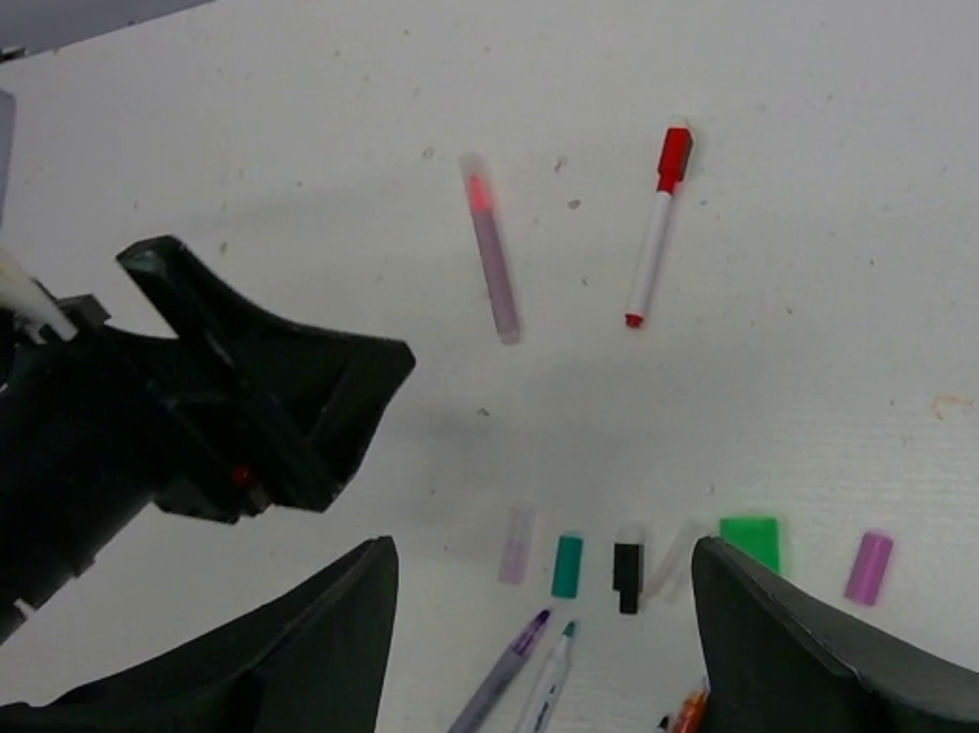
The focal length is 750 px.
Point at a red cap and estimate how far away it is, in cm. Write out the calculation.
Position in the image: (679, 140)
Edge pixels: (666, 192), (682, 126)
Apparent size = sqrt((682 - 666)^2 + (192 - 126)^2) = 68 px
Physical size ≈ 3.4 cm
Depth = focal length * physical size / apparent size = 750 * 3.4 / 68 = 37.5 cm
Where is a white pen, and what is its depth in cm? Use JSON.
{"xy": [549, 686], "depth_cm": 36.5}
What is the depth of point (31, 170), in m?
0.603
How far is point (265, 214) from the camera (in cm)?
49.5
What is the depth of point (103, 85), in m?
0.587
